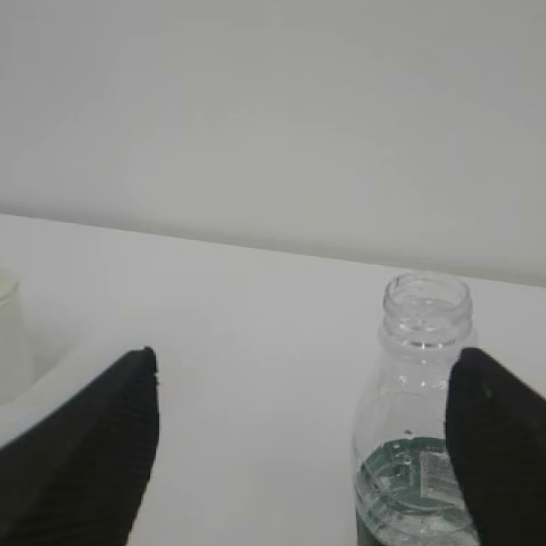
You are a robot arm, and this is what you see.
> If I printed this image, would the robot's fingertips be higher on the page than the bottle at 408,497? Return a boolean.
True
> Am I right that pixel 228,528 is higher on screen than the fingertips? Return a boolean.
False
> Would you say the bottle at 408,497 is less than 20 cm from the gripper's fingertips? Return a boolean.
True
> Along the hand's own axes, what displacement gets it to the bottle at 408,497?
Right by 4.1 cm, then down by 9.4 cm, then forward by 5.0 cm
